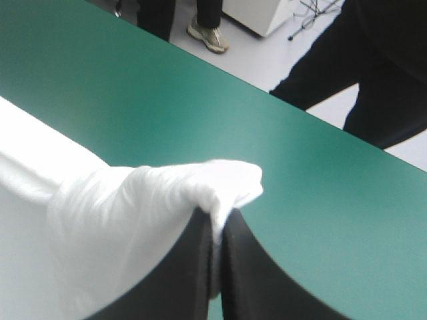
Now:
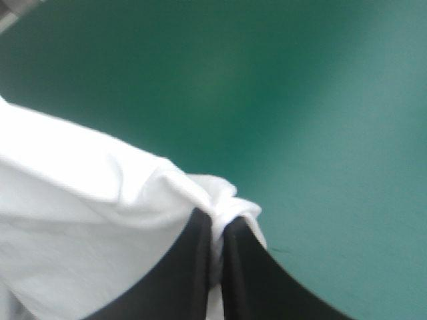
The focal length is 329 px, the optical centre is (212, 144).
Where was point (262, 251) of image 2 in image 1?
on the gripper
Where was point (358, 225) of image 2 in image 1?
hidden
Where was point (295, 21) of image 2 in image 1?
[123, 85]
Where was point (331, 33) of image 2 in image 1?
[157, 101]
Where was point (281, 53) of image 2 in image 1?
[106, 115]
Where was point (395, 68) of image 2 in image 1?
[210, 139]
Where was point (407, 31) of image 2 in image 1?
[221, 107]
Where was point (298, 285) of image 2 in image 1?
on the gripper
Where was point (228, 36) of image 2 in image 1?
[48, 91]
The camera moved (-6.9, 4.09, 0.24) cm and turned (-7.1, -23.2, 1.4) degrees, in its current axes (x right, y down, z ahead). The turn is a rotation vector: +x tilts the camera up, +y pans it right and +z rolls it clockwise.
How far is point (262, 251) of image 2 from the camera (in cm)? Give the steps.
In image 1: it moves with the camera, so can't triangulate
Estimated depth ≈ 8.8 cm
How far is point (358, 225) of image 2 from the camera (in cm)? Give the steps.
In image 1: hidden, so can't triangulate
Estimated depth ≈ 42.6 cm
